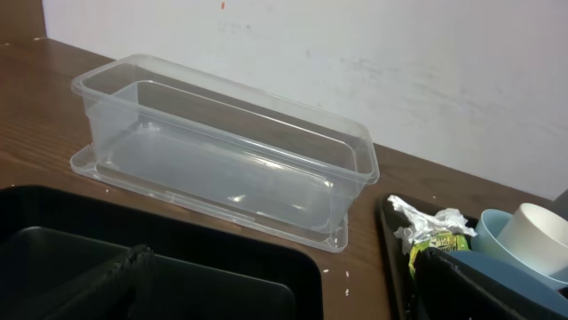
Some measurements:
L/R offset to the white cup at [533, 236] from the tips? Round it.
right: 29 cm

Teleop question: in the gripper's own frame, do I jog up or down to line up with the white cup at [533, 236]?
down

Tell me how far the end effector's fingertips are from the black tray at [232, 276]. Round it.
about 19 cm

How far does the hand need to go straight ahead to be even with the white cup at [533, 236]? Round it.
about 19 cm

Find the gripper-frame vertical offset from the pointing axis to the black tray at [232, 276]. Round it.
down: 14 cm

